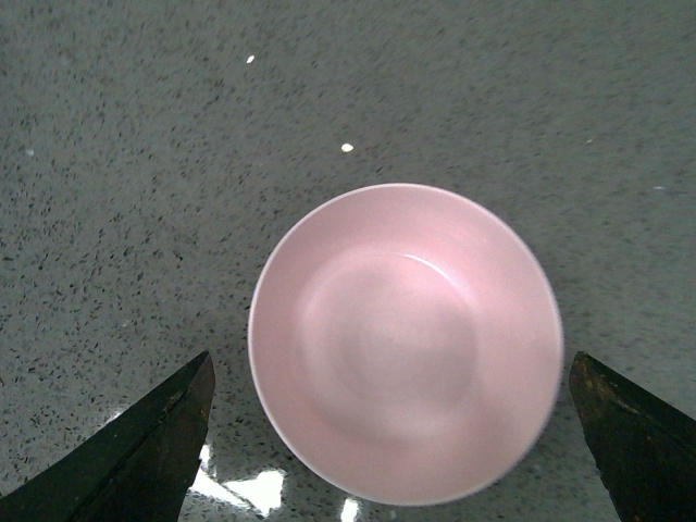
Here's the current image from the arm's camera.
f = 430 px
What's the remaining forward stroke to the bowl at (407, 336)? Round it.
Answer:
3 inches
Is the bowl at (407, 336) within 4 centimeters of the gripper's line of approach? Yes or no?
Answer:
no
